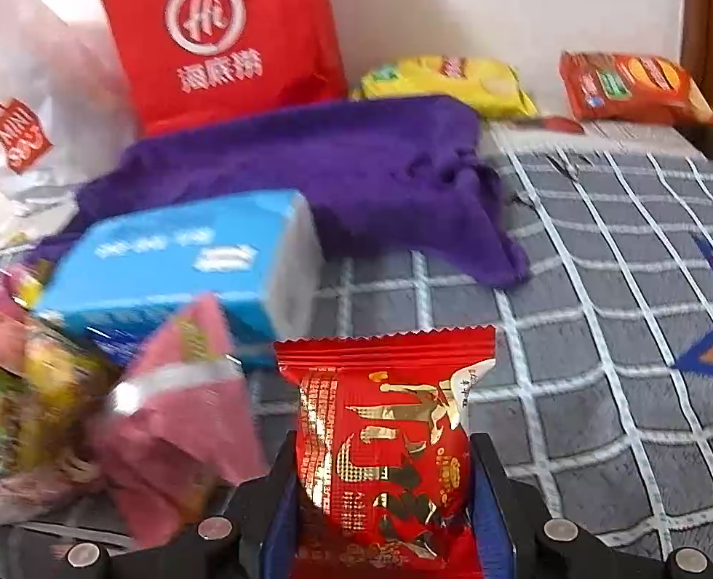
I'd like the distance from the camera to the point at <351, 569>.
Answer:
86 mm.
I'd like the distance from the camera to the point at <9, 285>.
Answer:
229 mm.
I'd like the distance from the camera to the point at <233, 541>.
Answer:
71 mm.
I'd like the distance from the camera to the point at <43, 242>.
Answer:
304 mm.
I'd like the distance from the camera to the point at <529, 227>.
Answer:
269 mm.
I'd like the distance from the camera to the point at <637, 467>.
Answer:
139 mm.
